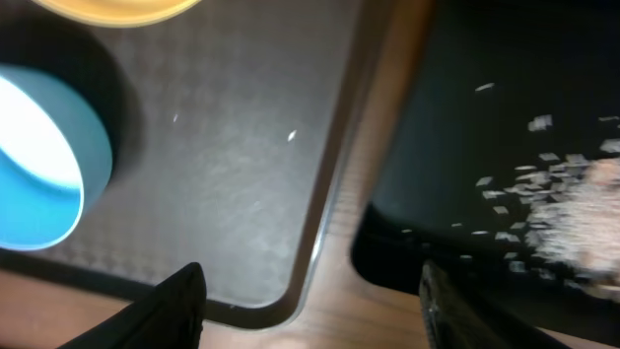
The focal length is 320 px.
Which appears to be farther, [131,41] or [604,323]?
[604,323]

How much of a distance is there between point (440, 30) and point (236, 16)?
0.117 meters

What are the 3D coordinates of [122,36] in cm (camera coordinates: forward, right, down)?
(19.5, -11.6, -8.6)

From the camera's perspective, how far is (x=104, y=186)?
0.223 meters

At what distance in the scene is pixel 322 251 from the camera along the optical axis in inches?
9.80

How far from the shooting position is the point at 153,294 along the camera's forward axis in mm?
72

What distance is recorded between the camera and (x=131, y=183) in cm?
23.8

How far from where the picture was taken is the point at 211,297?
0.278 meters

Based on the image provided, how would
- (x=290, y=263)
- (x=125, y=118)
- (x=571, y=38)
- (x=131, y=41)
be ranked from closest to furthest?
(x=571, y=38)
(x=131, y=41)
(x=125, y=118)
(x=290, y=263)

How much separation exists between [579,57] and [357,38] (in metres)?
0.124

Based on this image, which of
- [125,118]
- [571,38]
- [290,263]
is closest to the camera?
[571,38]

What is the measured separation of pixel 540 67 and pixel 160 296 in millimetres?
217

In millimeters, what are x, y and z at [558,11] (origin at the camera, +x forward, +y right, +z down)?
(170, 133, -87)

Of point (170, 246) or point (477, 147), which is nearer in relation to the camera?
point (477, 147)

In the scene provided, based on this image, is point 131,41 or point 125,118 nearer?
point 131,41

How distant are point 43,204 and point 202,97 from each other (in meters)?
0.153

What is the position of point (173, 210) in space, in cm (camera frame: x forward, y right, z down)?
(24.4, -10.4, 2.8)

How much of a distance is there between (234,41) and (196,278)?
150 mm

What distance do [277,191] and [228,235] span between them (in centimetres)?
5.7

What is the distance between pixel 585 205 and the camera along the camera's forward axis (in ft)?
0.690

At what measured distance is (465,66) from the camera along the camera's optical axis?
185 mm

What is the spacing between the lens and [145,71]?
203 millimetres

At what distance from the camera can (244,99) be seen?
8.05 inches
